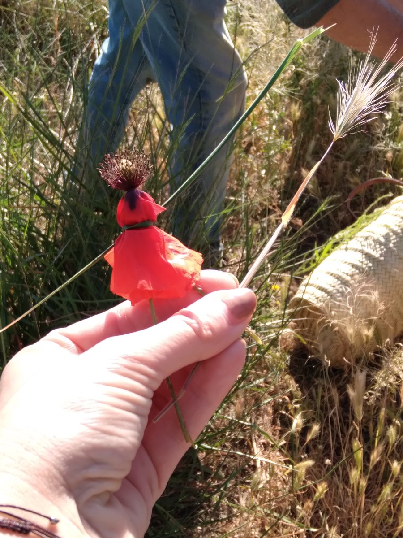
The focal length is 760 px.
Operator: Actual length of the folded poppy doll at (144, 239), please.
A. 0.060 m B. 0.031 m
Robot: A. 0.060 m
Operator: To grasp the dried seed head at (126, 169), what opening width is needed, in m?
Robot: 0.021 m.
